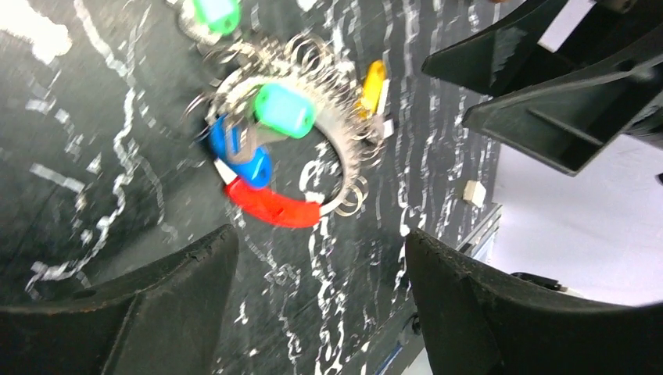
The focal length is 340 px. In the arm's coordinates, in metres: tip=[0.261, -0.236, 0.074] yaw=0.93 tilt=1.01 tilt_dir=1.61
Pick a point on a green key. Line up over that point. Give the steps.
Green key: pixel (284, 109)
Going straight down, the gripper lands at: (239, 202)
Error right in the picture ≈ 0.028 m
Error up in the picture ≈ 0.048 m
Picture right, in the arm's axes = (cos(yaw), sin(yaw)) = (cos(0.93), sin(0.93)) = (0.598, 0.802)
Picture up, in the arm's axes = (-sin(yaw), cos(yaw)) = (-0.802, 0.598)
Move = error right × picture right + error up × picture up = 0.028 × (0.598, 0.802) + 0.048 × (-0.802, 0.598) = (-0.022, 0.051) m
Target = tip + move = (0.261, -0.236) + (-0.022, 0.051) = (0.239, -0.185) m
Distance to move = √((-0.022)² + 0.051²) = 0.056 m
Already lined up (within 0.02 m)? 0.056 ≥ 0.02, so no
